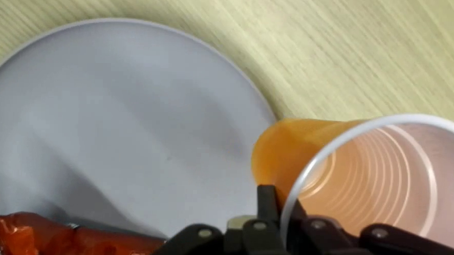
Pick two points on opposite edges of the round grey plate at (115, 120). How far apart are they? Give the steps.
True size: about 16.8 cm
Edges: (102, 19), (121, 228)
Apparent size = sqrt((121 - 102)^2 + (228 - 19)^2) = 210 px
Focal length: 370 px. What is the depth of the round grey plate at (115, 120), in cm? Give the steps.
Depth = focal length * true size / apparent size = 370 * 16.8 / 210 = 29.6 cm
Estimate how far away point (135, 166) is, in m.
0.307
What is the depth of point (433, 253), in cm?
10.9
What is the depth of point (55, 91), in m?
0.286
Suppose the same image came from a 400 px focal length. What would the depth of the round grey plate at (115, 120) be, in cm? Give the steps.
Depth = focal length * true size / apparent size = 400 * 16.8 / 210 = 32.0 cm
